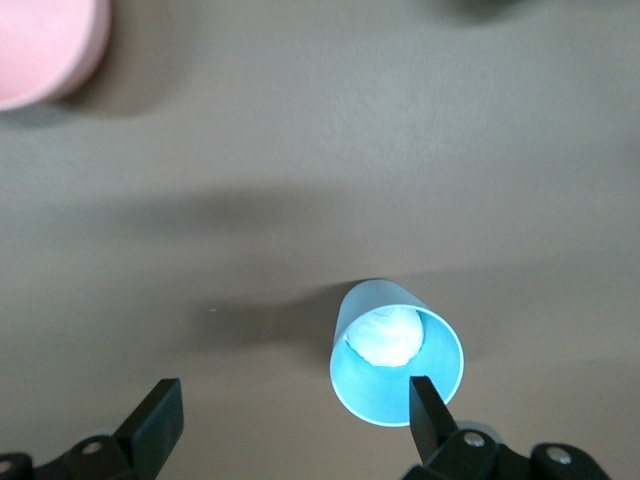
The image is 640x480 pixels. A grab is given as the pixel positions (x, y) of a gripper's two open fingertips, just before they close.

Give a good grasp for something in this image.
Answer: [[321, 334], [435, 294]]

